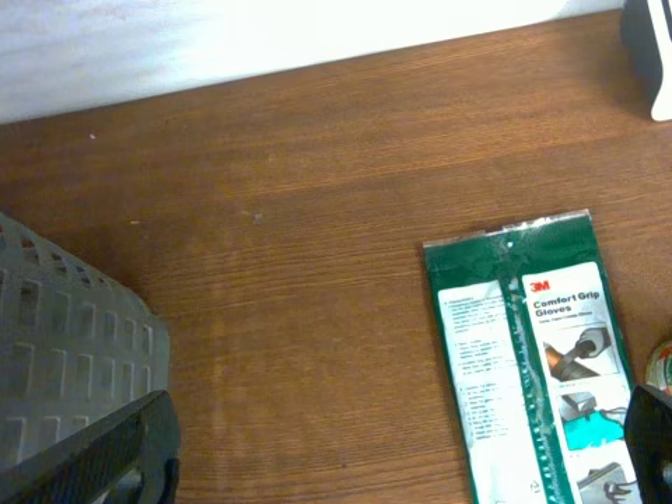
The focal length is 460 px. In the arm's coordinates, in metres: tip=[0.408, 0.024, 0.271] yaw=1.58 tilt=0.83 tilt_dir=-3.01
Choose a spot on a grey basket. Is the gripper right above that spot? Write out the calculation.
Grey basket: at (62, 340)
Where the gripper would land: (446, 423)
Offset right in the picture ~ -0.214 m
Offset up in the picture ~ 0.040 m
Picture right, in the arm's axes = (cos(yaw), sin(yaw)) = (cos(1.58), sin(1.58)) = (-0.009, 1.000)
Picture up, in the arm's axes = (-sin(yaw), cos(yaw)) = (-1.000, -0.009)
Move = offset right * picture right + offset up * picture up = -0.214 * (-0.009, 1.000) + 0.040 * (-1.000, -0.009) = (-0.038, -0.214) m
Target = tip + move = (0.408, 0.024) + (-0.038, -0.214) = (0.370, -0.190) m
Length of the move = sqrt((-0.038)**2 + (-0.214)**2) = 0.217 m
Lined up (within 0.02 m)? 0.217 >= 0.02, so no
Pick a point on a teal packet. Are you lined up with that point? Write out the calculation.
Teal packet: at (538, 368)
Where the gripper would land: (446, 423)
Offset right in the picture ~ 0.070 m
Offset up in the picture ~ 0.039 m
Picture right, in the arm's axes = (cos(yaw), sin(yaw)) = (cos(1.58), sin(1.58)) = (-0.009, 1.000)
Picture up, in the arm's axes = (-sin(yaw), cos(yaw)) = (-1.000, -0.009)
Move = offset right * picture right + offset up * picture up = 0.070 * (-0.009, 1.000) + 0.039 * (-1.000, -0.009) = (-0.040, 0.070) m
Target = tip + move = (0.408, 0.024) + (-0.040, 0.070) = (0.368, 0.094) m
Length of the move = sqrt((-0.040)**2 + 0.070**2) = 0.081 m
Lined up (within 0.02 m)? 0.081 >= 0.02, so no
